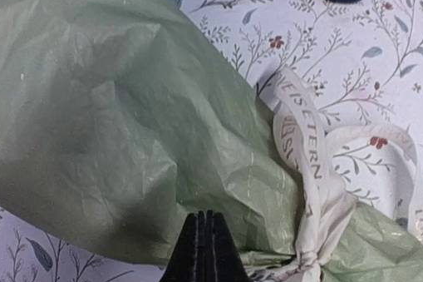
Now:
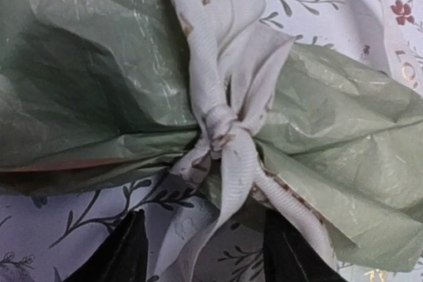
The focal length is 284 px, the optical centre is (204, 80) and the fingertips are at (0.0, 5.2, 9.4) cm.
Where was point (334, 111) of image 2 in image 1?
[364, 256]
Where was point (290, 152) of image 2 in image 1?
[334, 272]
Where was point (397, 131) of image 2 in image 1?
[397, 268]
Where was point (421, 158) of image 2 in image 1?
out of view
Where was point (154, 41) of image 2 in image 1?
[283, 208]
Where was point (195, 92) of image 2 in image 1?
[301, 240]
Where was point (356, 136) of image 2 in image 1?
[373, 269]
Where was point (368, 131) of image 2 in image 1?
[380, 267]
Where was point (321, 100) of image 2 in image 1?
[359, 248]
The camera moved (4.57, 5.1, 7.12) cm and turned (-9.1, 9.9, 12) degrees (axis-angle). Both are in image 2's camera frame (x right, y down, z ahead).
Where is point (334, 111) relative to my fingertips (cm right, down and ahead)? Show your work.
Match in image 1: (364, 256)
Lens distortion: too large to triangulate
Estimated depth ≈ 8.4 cm
Right of the camera ≈ 4.2 cm
Down from the camera ≈ 1.0 cm
From the fingertips = (right, down, depth) - fingertips = (4.2, 1.0, 8.4) - (0.0, 5.2, 9.4) = (4.2, -4.2, -1.0) cm
Between the fingers? no
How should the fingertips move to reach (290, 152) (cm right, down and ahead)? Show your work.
Match in image 1: (334, 272)
Lens distortion: too large to triangulate
Estimated depth ≈ 8.3 cm
Right of the camera ≈ 2.7 cm
Down from the camera ≈ 2.2 cm
From the fingertips = (right, down, depth) - fingertips = (2.7, 2.2, 8.3) - (0.0, 5.2, 9.4) = (2.7, -3.0, -1.1) cm
Between the fingers? no
